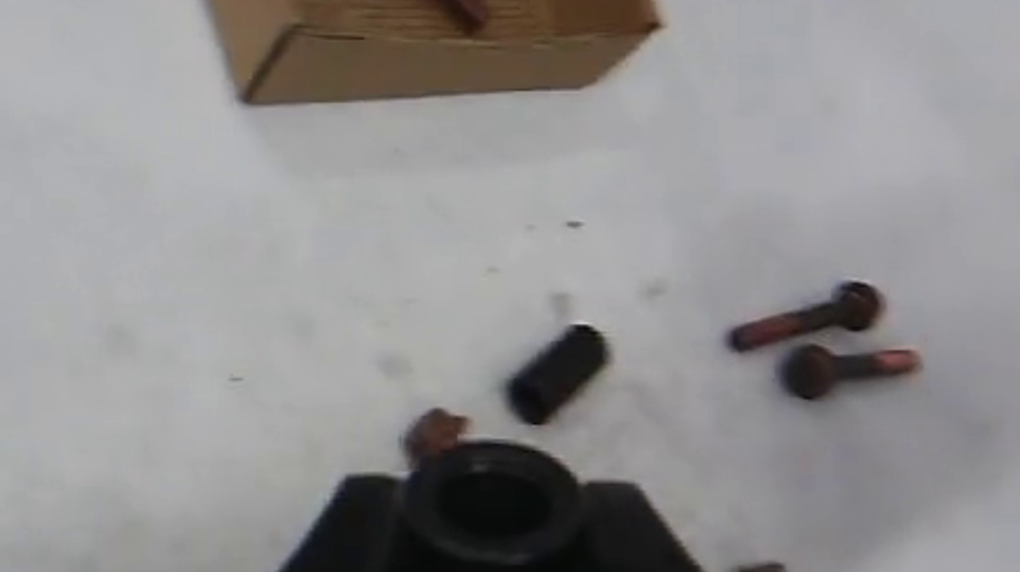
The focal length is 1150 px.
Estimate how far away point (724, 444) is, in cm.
38.6
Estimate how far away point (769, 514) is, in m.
0.38
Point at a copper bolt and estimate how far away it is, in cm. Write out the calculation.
Position in the image: (437, 426)
Endpoints: (405, 446), (463, 417)
Apparent size = sqrt((463 - 405)^2 + (446 - 417)^2) = 65 px
Real size ≈ 1.9 cm
Distance from the camera = focal length * real size / apparent size = 1150 * 1.9 / 65 = 33.6 cm
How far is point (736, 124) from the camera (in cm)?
46.2
